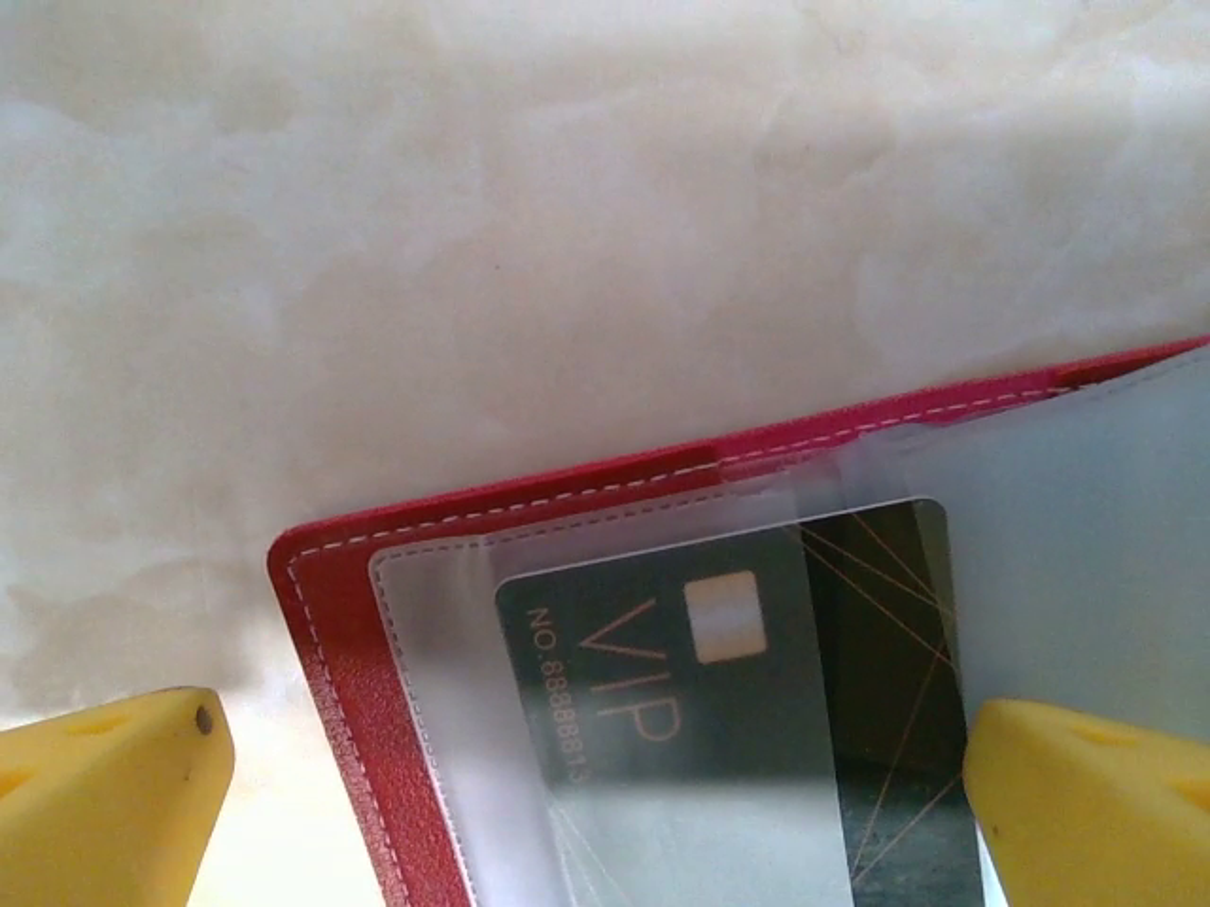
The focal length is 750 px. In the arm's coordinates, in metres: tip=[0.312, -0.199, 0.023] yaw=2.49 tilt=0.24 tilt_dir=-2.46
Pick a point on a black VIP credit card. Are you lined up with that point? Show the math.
Black VIP credit card: pixel (757, 700)
Where the gripper would land: (597, 716)
Offset right in the image ≈ 0.020 m
Offset up in the image ≈ 0.004 m
Image right, in the arm's axes = (cos(yaw), sin(yaw)) = (cos(2.49), sin(2.49)) = (-0.795, 0.606)
Image up, in the arm's axes = (-sin(yaw), cos(yaw)) = (-0.606, -0.795)
Move = offset right × image right + offset up × image up = 0.020 × (-0.795, 0.606) + 0.004 × (-0.606, -0.795) = (-0.018, 0.009) m
Goal = tip + move = (0.312, -0.199) + (-0.018, 0.009) = (0.294, -0.190) m
Length of the move = √((-0.018)² + 0.009²) = 0.02012 m
Lined up (within 0.02 m)? 0.02012 ≥ 0.02, so no
